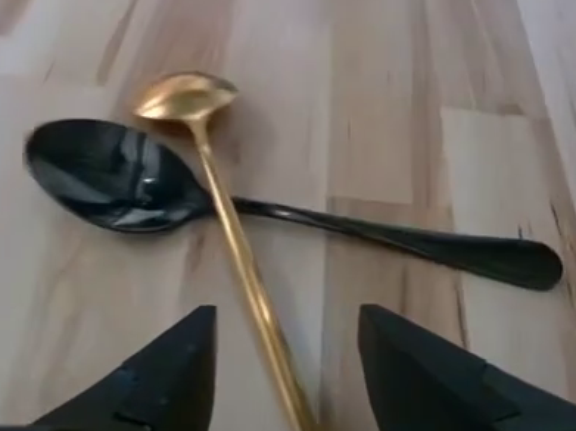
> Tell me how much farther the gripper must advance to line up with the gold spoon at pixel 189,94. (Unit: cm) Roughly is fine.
8 centimetres
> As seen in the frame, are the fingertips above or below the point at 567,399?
above
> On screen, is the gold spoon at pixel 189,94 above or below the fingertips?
above
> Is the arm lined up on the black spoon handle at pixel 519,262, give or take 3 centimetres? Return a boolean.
false
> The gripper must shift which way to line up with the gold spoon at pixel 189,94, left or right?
left
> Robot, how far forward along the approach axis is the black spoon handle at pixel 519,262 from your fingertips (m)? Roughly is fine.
0.05 metres
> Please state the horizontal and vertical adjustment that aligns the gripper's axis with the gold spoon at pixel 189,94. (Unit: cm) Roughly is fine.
left 3 centimetres, then up 5 centimetres
